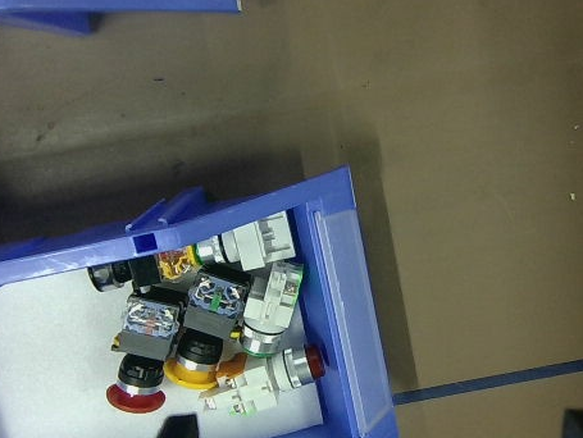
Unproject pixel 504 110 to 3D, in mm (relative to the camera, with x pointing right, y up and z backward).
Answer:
(152, 78, -413)

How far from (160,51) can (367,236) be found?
19.4 cm

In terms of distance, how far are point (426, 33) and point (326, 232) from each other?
0.159m

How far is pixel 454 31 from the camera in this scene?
40.2 centimetres

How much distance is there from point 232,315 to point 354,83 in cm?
17.9

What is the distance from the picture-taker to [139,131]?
42.2cm

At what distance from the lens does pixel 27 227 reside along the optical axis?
0.438m

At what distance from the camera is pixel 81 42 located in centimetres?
40.9

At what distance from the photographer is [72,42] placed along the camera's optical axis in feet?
1.343

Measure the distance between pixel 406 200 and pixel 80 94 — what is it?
240 millimetres

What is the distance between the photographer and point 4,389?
0.436 meters

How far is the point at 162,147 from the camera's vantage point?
42.4 centimetres

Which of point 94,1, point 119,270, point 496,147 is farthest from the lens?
point 496,147

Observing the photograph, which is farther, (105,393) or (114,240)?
(105,393)

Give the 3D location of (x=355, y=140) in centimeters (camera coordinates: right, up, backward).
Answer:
(4.6, 5.6, -42.0)

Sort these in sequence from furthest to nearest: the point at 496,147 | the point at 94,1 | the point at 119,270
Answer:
the point at 496,147 → the point at 119,270 → the point at 94,1

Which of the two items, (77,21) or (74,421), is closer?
(77,21)

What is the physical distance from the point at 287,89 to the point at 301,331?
17.0 cm

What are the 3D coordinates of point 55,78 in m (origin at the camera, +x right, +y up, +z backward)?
(-0.160, 0.096, -0.415)

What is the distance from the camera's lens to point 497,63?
1.333ft

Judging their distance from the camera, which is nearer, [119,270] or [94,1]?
[94,1]

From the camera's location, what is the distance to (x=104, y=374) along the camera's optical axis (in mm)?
434

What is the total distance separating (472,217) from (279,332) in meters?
0.165
